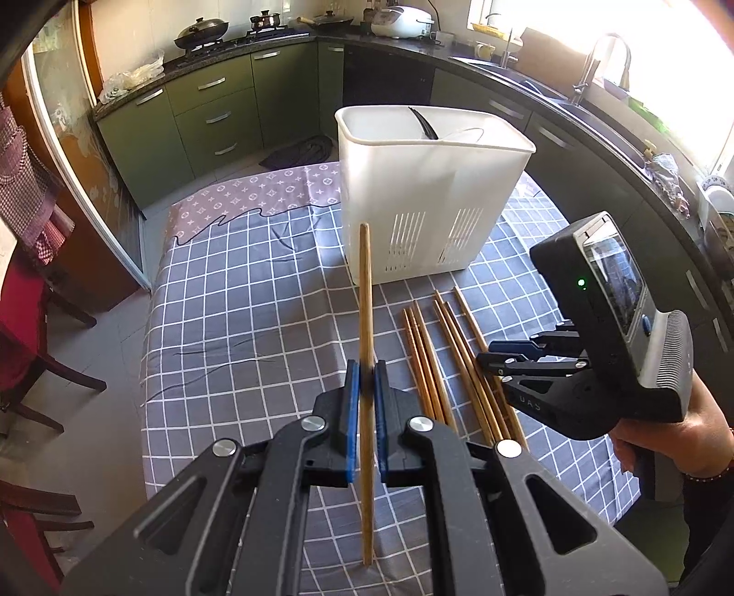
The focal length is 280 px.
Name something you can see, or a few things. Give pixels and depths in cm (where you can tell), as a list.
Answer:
- utensil holder (426, 196): 18.6 cm
- chopstick (365, 321)

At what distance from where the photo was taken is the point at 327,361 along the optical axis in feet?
0.780

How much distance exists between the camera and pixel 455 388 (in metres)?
0.230

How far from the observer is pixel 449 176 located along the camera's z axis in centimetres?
17.2

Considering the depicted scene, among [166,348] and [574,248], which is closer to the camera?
[574,248]

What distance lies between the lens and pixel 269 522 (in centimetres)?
4.3

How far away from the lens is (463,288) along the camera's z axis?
28.3cm

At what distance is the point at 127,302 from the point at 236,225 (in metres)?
1.236

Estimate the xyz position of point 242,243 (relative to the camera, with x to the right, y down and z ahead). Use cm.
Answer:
(-14.1, -6.6, 30.2)

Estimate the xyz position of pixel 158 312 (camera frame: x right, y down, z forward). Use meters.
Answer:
(-0.226, 0.014, 0.250)

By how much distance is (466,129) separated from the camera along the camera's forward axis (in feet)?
0.648

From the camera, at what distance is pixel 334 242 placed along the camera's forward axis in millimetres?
306

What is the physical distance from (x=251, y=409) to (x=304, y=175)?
313 mm

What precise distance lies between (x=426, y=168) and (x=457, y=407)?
18.9 centimetres

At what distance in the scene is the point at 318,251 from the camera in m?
0.295

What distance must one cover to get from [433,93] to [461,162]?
96.7 cm

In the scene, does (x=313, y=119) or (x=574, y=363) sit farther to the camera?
(x=313, y=119)
